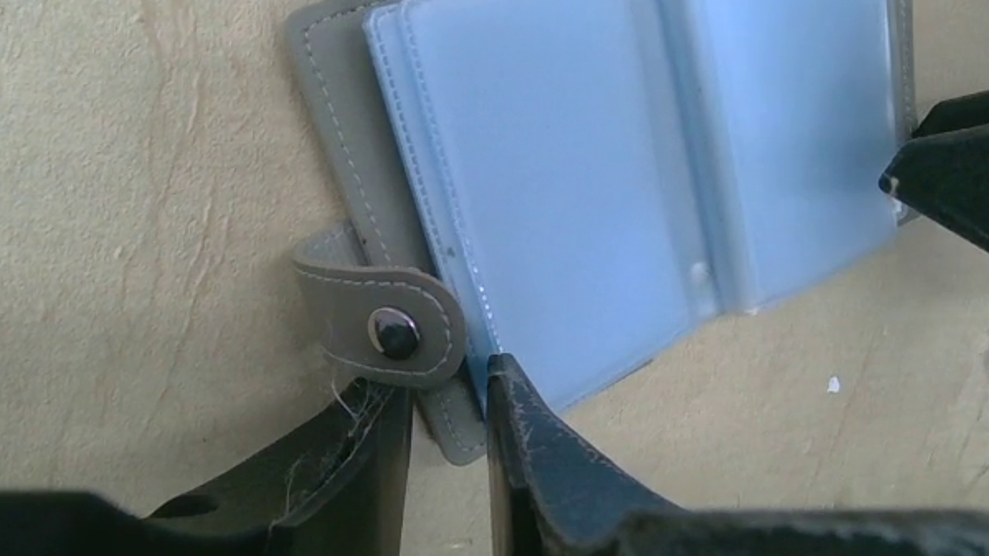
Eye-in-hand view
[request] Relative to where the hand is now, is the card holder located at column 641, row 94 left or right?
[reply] right
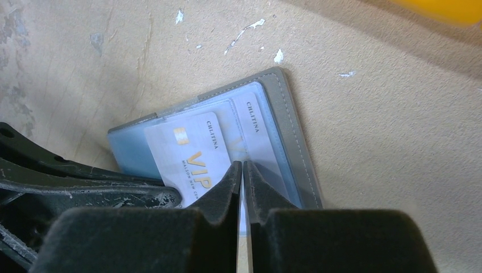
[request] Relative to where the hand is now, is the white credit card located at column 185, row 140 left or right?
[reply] left
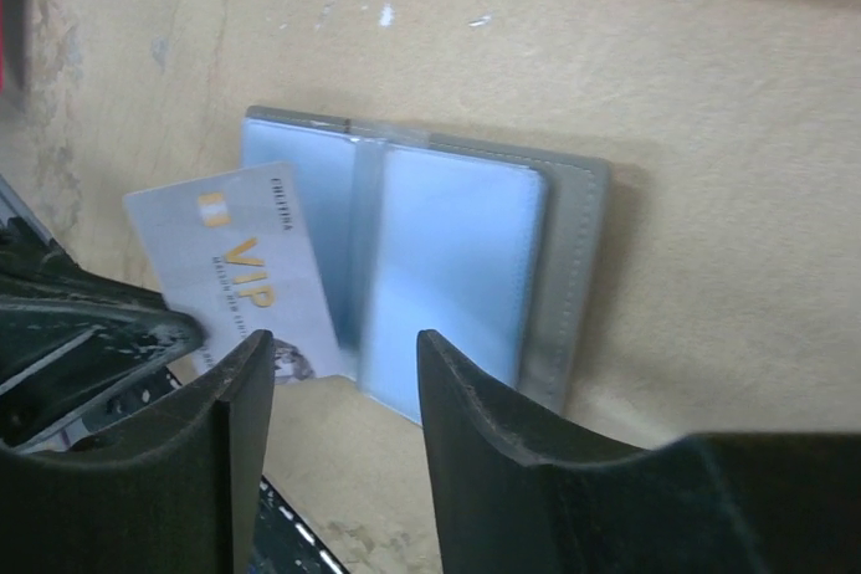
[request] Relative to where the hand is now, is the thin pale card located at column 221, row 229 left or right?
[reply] left
